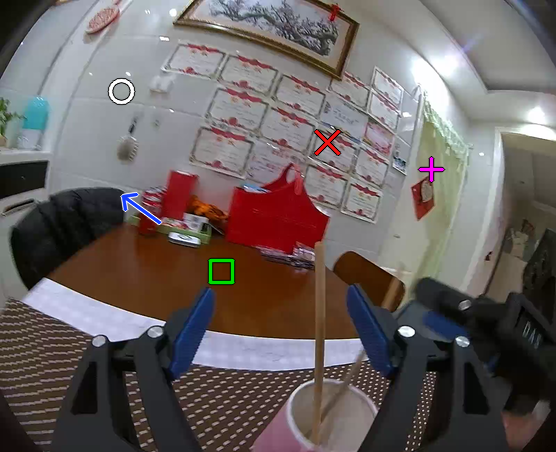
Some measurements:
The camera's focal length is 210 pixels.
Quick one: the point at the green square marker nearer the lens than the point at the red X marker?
Yes.

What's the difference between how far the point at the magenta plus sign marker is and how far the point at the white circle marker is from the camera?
798 mm.

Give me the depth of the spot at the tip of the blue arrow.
606 mm.

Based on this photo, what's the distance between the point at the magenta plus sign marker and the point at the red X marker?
1130 mm.

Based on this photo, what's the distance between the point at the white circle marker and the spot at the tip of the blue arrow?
581 mm.

